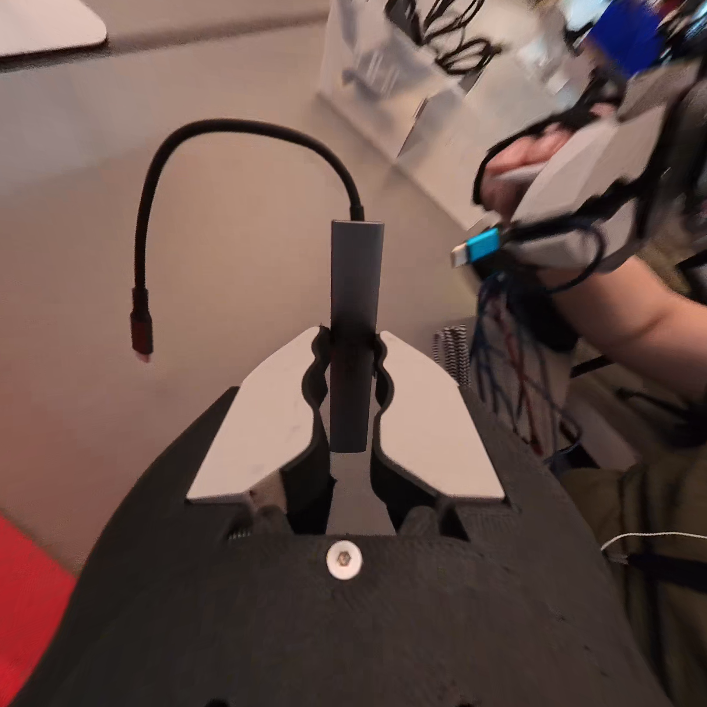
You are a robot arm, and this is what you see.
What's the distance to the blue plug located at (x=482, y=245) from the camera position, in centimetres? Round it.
12
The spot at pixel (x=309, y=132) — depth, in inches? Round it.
14
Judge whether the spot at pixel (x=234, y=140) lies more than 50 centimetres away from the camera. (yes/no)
No.
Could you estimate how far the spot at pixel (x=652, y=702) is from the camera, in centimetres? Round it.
4
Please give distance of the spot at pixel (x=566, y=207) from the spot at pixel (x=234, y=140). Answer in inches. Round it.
12
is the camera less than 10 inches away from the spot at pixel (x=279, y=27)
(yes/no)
No.
